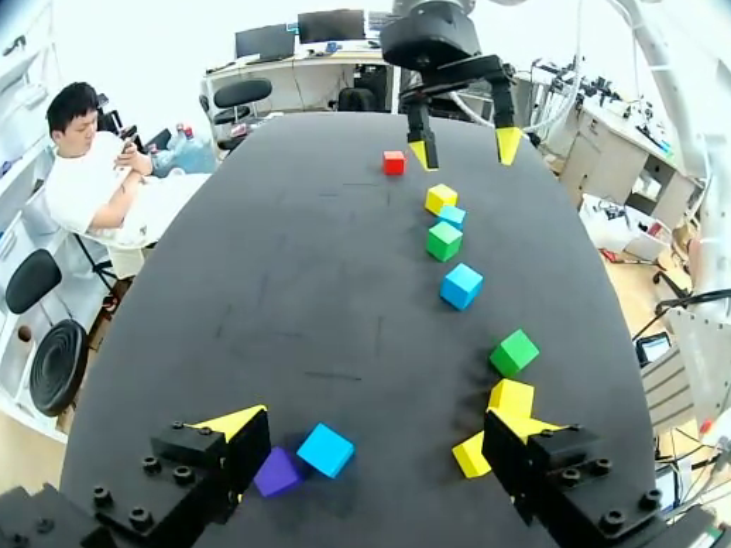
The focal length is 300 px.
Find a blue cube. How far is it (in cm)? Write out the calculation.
Location: (463, 283)
Edges: (449, 303), (472, 270)
Size in the image = sqrt((472 - 449)^2 + (303 - 270)^2) = 40 px
True size: about 4.1 cm
Distance = focal length * true size / size in the image = 300 * 4.1 / 40 = 30.8 cm
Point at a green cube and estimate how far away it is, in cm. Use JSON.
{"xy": [443, 239], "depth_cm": 32.1}
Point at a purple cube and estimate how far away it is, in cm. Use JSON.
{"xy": [278, 473], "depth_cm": 18.0}
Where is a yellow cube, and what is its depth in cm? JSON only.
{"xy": [440, 197], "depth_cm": 37.0}
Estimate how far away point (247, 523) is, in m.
0.175
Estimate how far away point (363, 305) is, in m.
0.303
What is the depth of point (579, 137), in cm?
145.4
